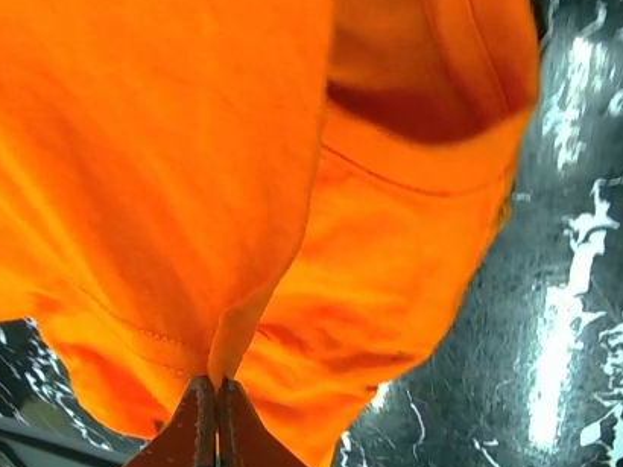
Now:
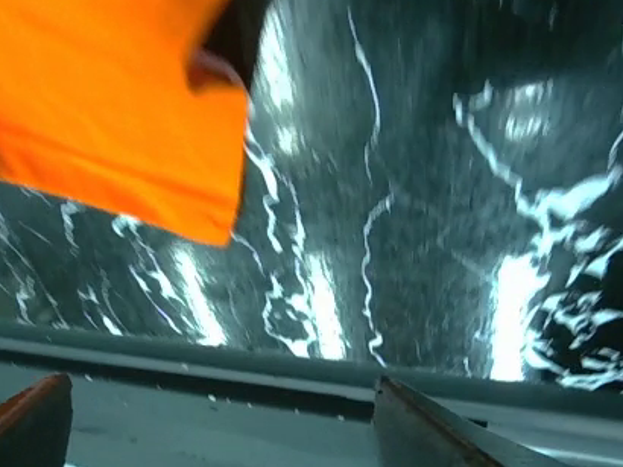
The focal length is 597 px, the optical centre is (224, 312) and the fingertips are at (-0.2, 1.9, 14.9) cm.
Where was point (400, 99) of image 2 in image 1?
[438, 429]
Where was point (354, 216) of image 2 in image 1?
out of view
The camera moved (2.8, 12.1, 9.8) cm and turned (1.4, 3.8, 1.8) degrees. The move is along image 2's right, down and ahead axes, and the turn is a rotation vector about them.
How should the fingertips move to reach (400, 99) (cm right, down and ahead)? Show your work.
In image 1: (438, 429)
Lens distortion: small
Corrected for the turn = (438, 429) rotated by (-1.4, -3.8, -1.8) degrees = (399, 435)
Shift in y = 435 − 99 = 336 px
Pixels from centre = 435 − 312 = 123 px
Depth = (focal length × move down − pixels from centre × move ahead) ÷ shift = (597 × 12.1 − 123 × 9.8) ÷ 336 = (7223.7 − 1205.4) ÷ 336 = 6018.3 ÷ 336 = 17.9 cm
Right of the camera = (x − centre x) × depth ÷ focal length = (400 − 224) × 17.9 ÷ 597 = 5.3 cm
Down from the camera = (y − centre y) × depth ÷ focal length = (99 − 312) × 17.9 ÷ 597 = -6.4 cm
From the fingertips = (right, down, depth) − fingertips = (5.3, -6.4, 17.9) − (-0.2, 1.9, 14.9) = (5.5, -8.3, 3.0) cm
Between the fingers? no
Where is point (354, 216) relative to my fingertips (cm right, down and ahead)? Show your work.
In image 1: out of view, so can't triangulate
Depth by eye ≈ 21.2 cm
Right of the camera = (x − centre x) × depth ÷ focal length = (354 − 224) × 21.2 ÷ 597 = 4.6 cm
Down from the camera = (y − centre y) × depth ÷ focal length = (216 − 312) × 21.2 ÷ 597 = -3.4 cm
From the fingertips = (right, down, depth) − fingertips = (4.6, -3.4, 21.2) − (-0.2, 1.9, 14.9) = (4.8, -5.3, 6.3) cm
Between the fingers? no
